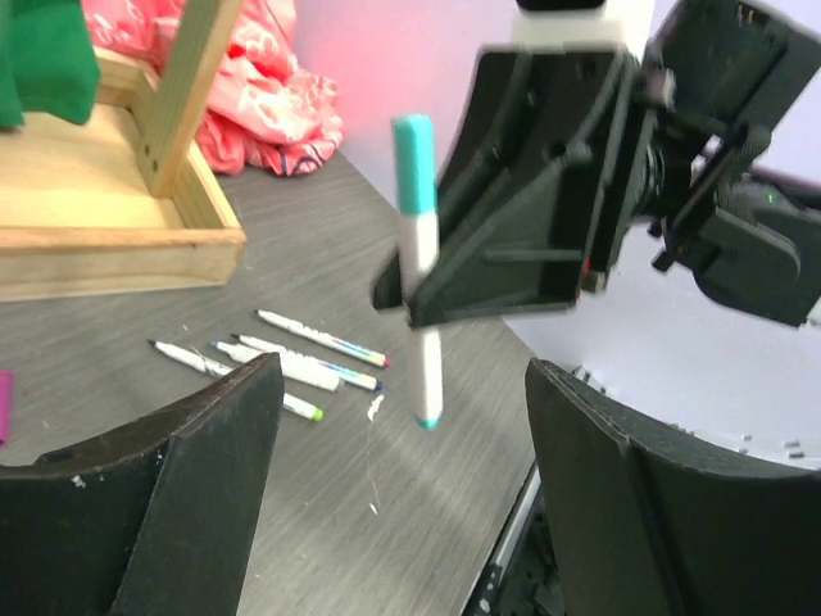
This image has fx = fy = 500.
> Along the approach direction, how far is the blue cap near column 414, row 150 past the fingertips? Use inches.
Around 2.1 inches.
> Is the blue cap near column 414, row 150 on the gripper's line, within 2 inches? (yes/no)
Yes.
